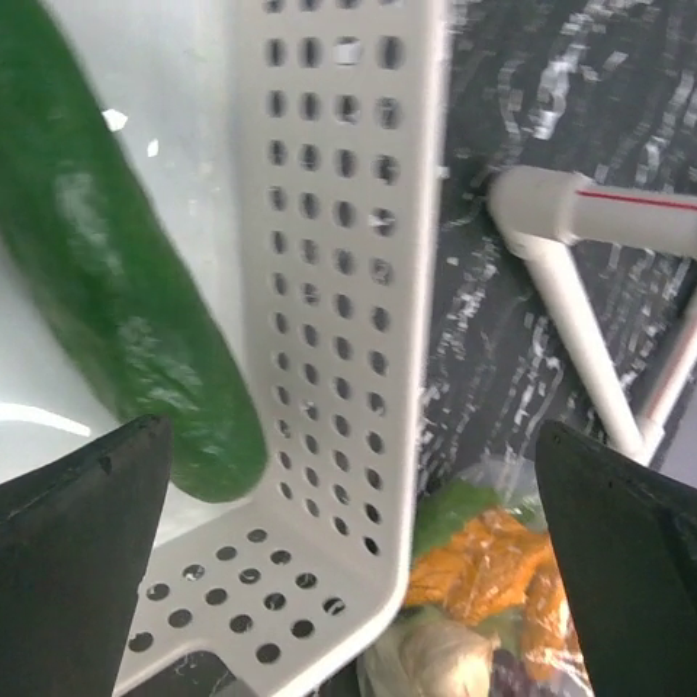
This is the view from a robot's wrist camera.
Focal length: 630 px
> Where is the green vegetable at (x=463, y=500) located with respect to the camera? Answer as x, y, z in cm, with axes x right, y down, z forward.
5.8, 8.2, 35.4
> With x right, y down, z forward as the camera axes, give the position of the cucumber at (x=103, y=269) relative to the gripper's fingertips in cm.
-6.1, -3.9, 0.6
